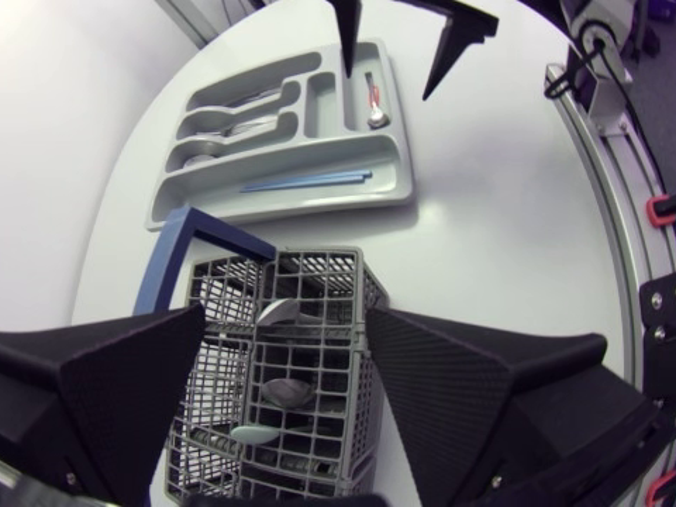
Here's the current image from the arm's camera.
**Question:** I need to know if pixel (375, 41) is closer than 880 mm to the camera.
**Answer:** yes

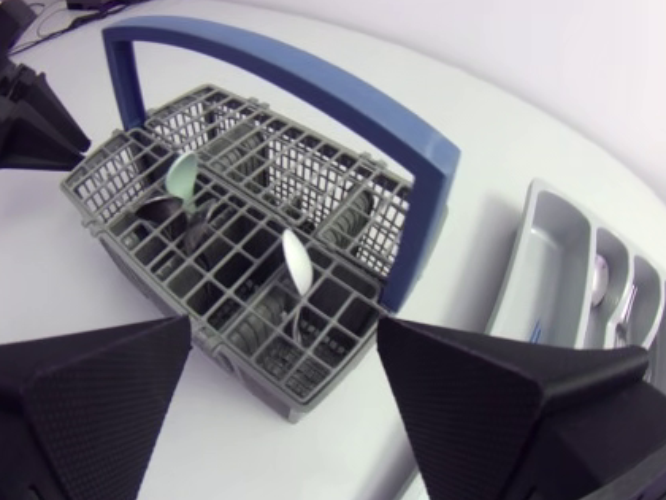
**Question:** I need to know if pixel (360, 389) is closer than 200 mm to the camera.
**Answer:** no

